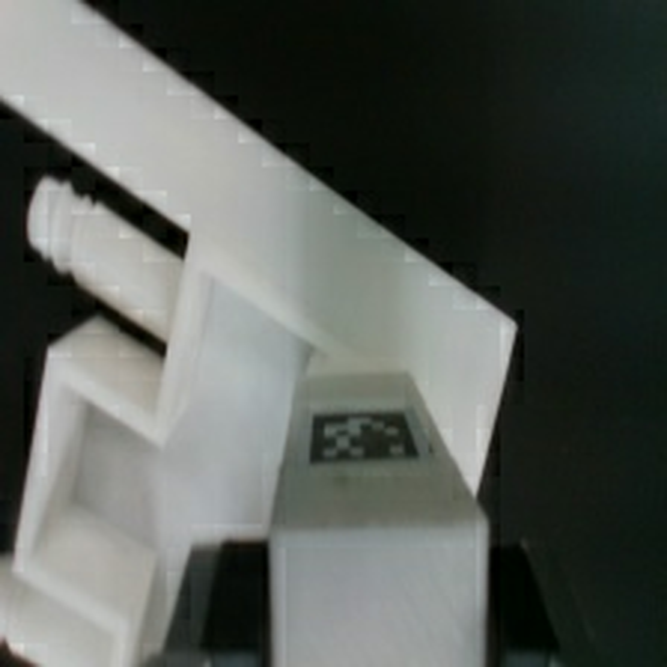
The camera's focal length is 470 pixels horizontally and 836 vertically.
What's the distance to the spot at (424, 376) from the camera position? 13.3 cm
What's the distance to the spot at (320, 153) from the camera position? 15.3 cm
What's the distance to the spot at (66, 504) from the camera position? 15.4 cm
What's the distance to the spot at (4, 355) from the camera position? 15.7 cm
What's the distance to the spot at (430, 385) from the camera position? 13.3 cm
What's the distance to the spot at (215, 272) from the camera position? 12.9 cm
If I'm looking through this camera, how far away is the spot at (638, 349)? 16.3 cm
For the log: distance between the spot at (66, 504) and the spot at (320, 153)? 10.5 cm
